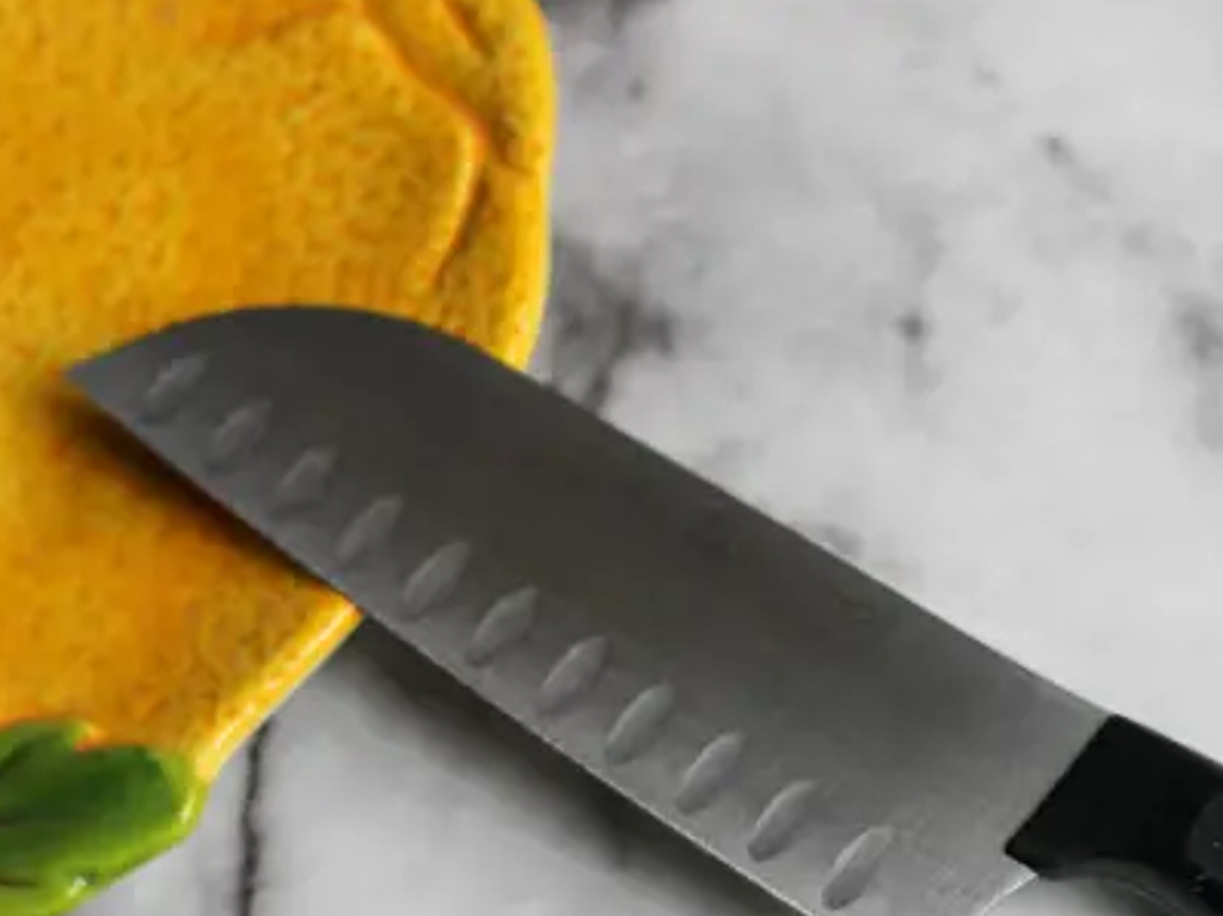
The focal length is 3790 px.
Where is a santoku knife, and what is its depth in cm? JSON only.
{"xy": [1006, 785], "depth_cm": 43.9}
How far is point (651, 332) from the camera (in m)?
0.501
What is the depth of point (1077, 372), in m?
0.497
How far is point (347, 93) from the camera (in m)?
0.490
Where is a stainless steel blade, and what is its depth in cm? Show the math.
Position in the image: (623, 611)
Opposite edges: (154, 335), (1019, 868)
Apparent size = √((1019 - 154)² + (868 - 335)²) = 1016 px
True size ≈ 12.0 cm
Distance from the camera = focal length × true size / apparent size = 3790 × 12.0 / 1016 = 44.8 cm
